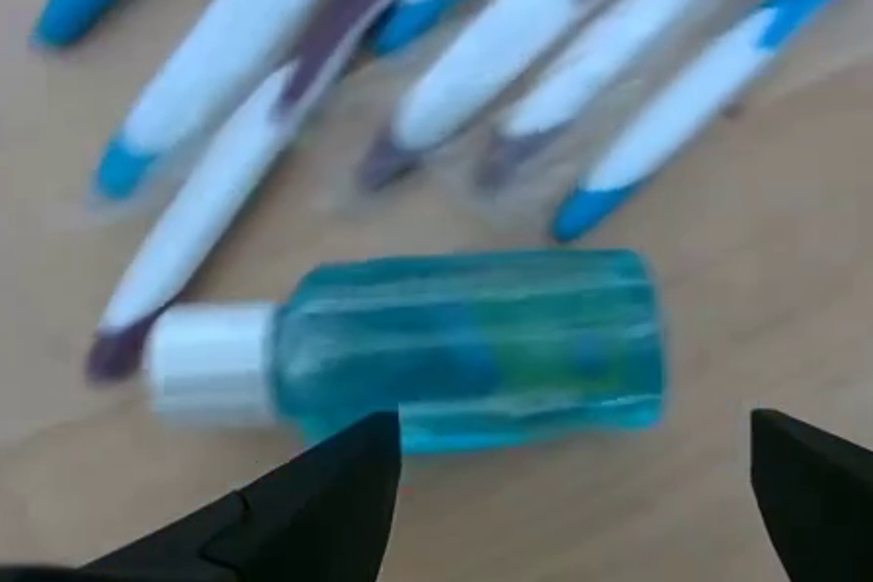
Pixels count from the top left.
Input: does the white cap fall within 1 inch of gripper tips
Yes or no?
Output: No
Input: How big is the sideways gap from the hand to the toothbrush handles, and which way? Reply in plain English.
Output: Something like 2.6 inches left.
Input: My camera shows the toothbrush handles; should I move up or down in this frame to point straight at it? Reply in plain English.
Output: Up, as the camera sees it.
Input: Along the approach axis, how far is the toothbrush handles ahead of the jaws? Reply in plain English.
Output: Something like 1.4 inches.
